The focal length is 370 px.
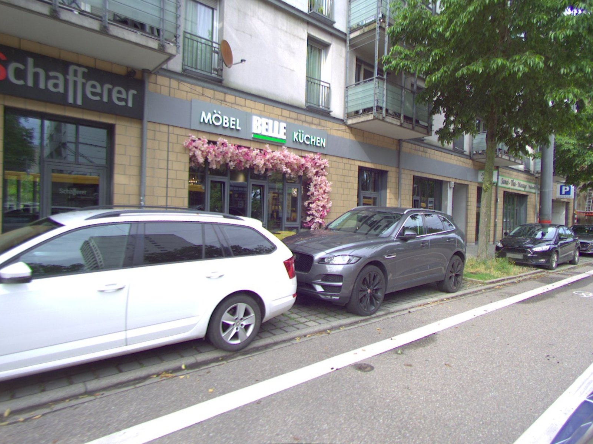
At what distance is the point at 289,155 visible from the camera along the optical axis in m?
10.6

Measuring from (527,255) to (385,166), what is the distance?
5403 mm

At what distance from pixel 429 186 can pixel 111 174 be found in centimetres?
1426

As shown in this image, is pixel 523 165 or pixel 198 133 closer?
pixel 198 133

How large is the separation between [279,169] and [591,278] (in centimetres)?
929

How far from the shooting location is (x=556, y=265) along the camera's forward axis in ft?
38.5

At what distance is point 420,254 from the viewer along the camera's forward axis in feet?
21.3

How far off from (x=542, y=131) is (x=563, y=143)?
42.8 feet

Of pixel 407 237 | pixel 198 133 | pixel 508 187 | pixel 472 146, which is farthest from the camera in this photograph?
pixel 508 187

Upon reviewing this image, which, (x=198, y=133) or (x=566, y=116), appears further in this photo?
(x=566, y=116)

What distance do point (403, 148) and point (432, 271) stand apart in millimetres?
8509

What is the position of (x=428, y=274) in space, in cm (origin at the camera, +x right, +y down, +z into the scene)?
(242, 93, 676)

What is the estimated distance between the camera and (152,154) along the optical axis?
26.9 ft

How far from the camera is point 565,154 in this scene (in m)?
20.9

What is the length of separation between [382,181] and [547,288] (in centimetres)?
695

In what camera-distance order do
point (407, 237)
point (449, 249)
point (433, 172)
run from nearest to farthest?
point (407, 237) → point (449, 249) → point (433, 172)

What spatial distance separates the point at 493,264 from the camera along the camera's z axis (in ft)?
33.7

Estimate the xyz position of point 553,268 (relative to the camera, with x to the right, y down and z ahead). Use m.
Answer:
(8.30, 1.44, 11.77)

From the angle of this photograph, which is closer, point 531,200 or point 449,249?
point 449,249

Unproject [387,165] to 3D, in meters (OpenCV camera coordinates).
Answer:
(3.40, -2.03, 13.67)

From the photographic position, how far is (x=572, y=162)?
21.1m

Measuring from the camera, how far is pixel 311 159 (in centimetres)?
1120

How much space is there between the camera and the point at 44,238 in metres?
3.05
